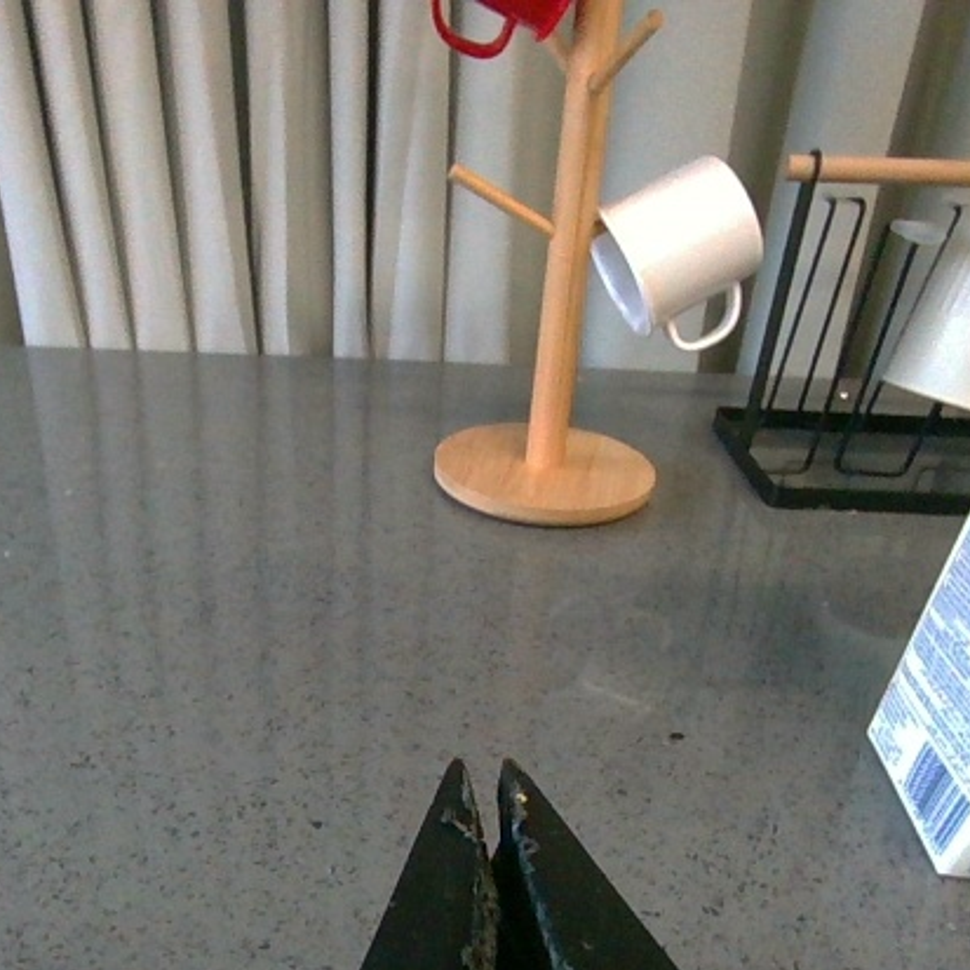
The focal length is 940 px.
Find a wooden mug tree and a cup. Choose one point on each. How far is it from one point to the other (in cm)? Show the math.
Wooden mug tree: at (539, 470), depth ≈ 51.9 cm
Cup: at (679, 245), depth ≈ 44.8 cm
Offset in the image plane ≈ 11.5 cm
Depth offset = 51.9 - 44.8 = 7.1 cm
Distance = sqrt(offset in the image plane^2 + depth offset^2) = sqrt(11.5^2 + 7.1^2) = 13.5 cm
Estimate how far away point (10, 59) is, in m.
0.625
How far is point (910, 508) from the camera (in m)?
0.521
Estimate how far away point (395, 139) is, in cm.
64.3
